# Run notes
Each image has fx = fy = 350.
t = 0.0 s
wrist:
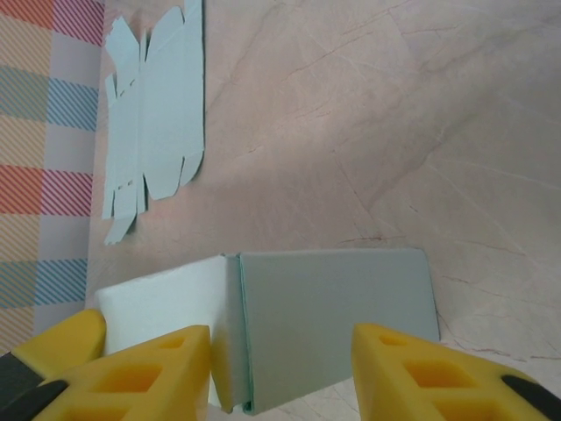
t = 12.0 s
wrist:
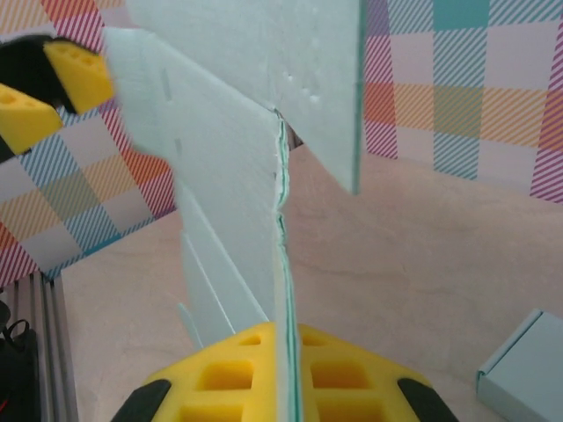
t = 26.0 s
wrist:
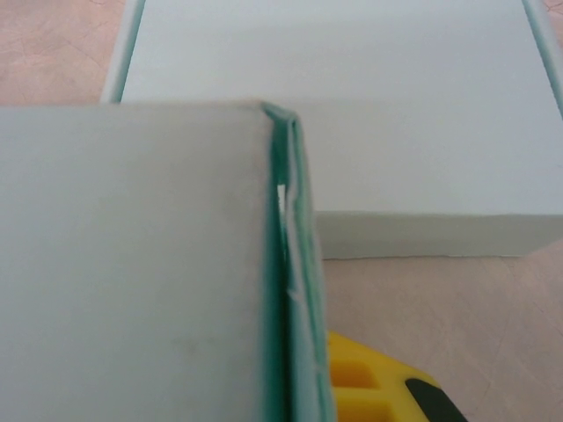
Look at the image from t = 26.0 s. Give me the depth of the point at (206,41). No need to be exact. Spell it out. twelve centimetres
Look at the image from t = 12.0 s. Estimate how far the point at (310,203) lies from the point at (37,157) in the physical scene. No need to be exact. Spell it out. fifty-five centimetres
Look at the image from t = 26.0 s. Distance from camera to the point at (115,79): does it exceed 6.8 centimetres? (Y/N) Y
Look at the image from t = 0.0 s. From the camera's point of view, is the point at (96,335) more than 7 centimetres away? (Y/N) Y
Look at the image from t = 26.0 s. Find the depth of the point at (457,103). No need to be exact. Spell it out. eleven centimetres
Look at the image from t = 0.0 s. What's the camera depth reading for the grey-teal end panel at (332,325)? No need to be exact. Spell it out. eleven centimetres
